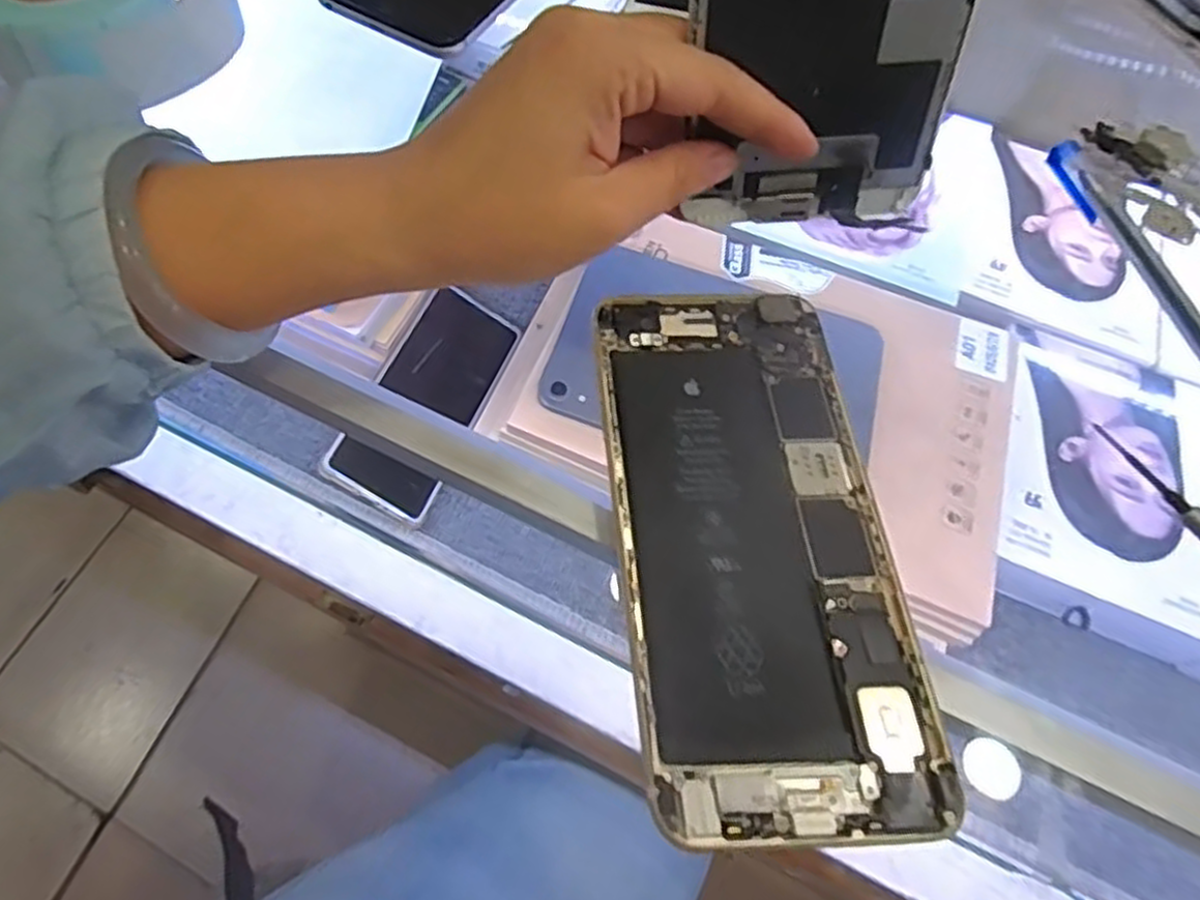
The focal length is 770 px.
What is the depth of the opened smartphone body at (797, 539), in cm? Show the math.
Edges: (745, 296), (819, 848)
Physical size ≈ 16.3 cm
Apparent size = √((819 − 745)² + (848 − 296)²) = 557 px
Distance = focal length × physical size ÷ apparent size = 770 × 16.3 ÷ 557 = 22.5 cm
